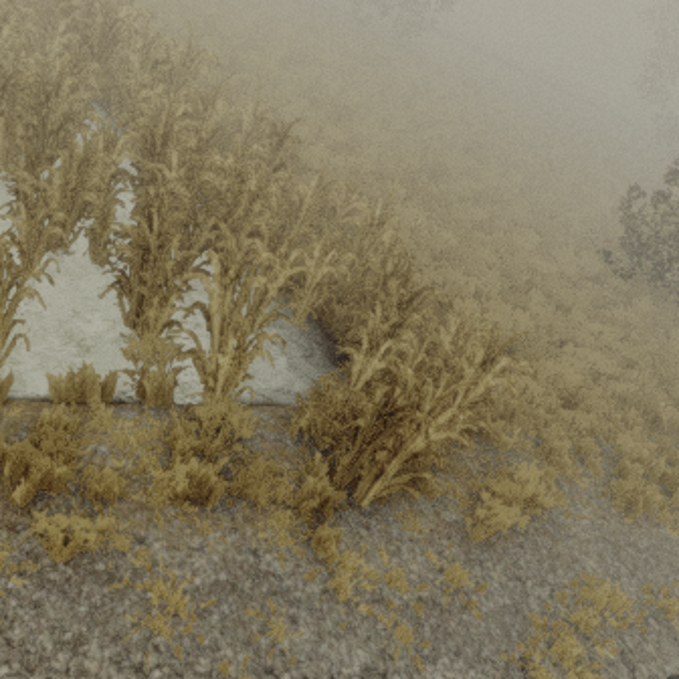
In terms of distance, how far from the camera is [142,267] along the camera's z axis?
302 inches

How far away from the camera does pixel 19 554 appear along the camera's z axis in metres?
4.73

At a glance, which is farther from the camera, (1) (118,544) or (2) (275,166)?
(2) (275,166)

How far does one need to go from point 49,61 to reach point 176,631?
8.84 m

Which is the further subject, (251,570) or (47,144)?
(47,144)

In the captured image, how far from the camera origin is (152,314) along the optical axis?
706 centimetres

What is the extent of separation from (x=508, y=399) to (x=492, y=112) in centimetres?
2422

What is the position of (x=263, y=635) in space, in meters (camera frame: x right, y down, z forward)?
(-0.62, 2.29, 5.21)

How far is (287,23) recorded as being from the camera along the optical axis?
83.4 feet

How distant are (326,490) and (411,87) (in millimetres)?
22068

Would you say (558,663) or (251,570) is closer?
(251,570)

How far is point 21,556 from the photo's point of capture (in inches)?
186

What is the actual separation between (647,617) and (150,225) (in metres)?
7.10

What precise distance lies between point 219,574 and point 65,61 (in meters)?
7.33

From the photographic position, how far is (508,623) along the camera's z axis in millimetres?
6549

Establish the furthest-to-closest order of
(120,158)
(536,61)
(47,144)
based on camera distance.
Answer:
(536,61), (47,144), (120,158)

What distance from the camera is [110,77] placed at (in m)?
12.7

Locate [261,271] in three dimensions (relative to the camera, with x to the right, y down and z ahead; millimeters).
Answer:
(-1019, -889, 8155)

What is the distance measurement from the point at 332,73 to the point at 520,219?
30.5 ft

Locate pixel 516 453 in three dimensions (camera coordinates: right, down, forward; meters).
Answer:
(2.32, 1.48, 8.96)

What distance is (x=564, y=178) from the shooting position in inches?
941

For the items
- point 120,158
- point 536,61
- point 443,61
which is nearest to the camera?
point 120,158
